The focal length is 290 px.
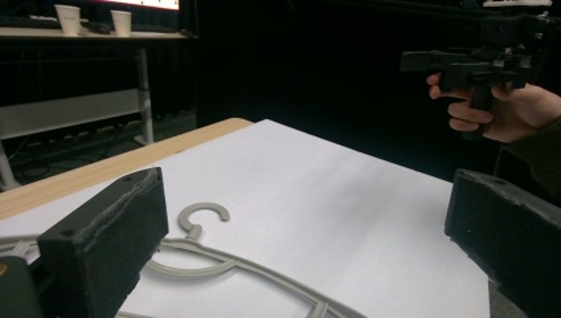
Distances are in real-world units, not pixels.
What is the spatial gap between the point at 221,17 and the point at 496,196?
1491 millimetres

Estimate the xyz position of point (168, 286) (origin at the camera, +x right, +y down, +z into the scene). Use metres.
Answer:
(-0.112, 0.130, 0.288)

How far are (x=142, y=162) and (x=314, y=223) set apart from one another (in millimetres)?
340

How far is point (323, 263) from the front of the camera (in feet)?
1.129

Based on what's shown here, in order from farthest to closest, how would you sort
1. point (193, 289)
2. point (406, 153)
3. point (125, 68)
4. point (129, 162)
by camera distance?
point (125, 68) > point (406, 153) > point (129, 162) > point (193, 289)

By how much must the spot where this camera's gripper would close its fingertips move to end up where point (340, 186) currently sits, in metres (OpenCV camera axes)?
(0.098, 0.042, 0.396)

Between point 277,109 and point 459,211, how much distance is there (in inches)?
47.92

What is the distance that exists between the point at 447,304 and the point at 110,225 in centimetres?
36.9

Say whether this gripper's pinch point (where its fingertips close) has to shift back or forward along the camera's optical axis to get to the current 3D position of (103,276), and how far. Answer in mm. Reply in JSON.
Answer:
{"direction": "back", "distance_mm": 53}

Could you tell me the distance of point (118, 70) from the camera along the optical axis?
1.957m

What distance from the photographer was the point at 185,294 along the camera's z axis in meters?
0.283

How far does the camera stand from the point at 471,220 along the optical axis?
78 millimetres

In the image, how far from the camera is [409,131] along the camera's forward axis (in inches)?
36.64

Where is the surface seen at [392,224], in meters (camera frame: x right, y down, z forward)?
(0.171, 0.100, 0.431)

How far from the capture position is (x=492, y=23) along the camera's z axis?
0.355 m

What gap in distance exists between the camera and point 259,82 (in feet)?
4.282

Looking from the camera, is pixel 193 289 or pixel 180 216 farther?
pixel 180 216

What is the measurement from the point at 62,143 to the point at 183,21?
116.5 centimetres

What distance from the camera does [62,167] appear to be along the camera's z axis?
1.687m

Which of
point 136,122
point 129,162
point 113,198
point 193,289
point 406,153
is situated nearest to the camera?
point 113,198

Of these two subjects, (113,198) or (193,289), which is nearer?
(113,198)

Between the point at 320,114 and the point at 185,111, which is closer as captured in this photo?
the point at 320,114

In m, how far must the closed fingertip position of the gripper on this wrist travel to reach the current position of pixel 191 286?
0.240

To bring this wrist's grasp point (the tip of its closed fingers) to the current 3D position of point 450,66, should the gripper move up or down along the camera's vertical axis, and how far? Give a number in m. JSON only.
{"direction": "up", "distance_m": 0.115}

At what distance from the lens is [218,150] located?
1.846ft

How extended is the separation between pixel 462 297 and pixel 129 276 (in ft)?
1.252

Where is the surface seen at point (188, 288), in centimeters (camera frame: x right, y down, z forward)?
(-9.2, 13.2, 29.0)
